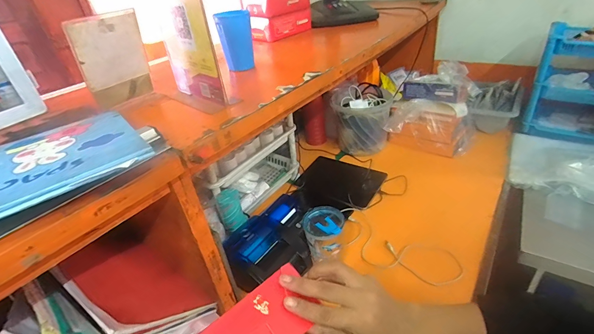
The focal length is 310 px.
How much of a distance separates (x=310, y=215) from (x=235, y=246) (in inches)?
6.85

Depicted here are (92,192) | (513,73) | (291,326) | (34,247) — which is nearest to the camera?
(291,326)

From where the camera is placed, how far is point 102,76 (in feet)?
1.638

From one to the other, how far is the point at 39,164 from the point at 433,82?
102.8cm

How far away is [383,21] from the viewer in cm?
97.0

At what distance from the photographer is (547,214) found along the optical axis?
74.3cm

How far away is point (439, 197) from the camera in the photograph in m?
0.833

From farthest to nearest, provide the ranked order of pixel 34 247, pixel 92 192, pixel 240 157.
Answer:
pixel 240 157 > pixel 92 192 > pixel 34 247

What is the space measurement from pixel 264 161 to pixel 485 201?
2.204ft

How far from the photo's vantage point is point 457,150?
3.217ft

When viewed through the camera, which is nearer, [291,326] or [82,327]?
[291,326]

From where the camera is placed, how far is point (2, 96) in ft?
1.749

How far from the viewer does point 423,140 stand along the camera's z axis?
1015 mm

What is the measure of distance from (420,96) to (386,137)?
0.573ft

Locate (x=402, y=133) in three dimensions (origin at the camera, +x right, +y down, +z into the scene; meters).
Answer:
(0.366, -0.116, 1.053)

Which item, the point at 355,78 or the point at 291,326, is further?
the point at 355,78

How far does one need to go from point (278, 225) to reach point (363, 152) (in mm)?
449

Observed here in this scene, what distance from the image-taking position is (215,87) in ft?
1.631

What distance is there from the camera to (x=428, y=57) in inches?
48.18

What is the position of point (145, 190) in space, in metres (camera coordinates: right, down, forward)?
(-0.181, 0.027, 0.383)

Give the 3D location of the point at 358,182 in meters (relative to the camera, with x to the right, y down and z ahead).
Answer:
(0.236, 0.059, 1.169)

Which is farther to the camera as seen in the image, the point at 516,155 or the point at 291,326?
the point at 516,155

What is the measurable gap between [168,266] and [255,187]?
30.3cm
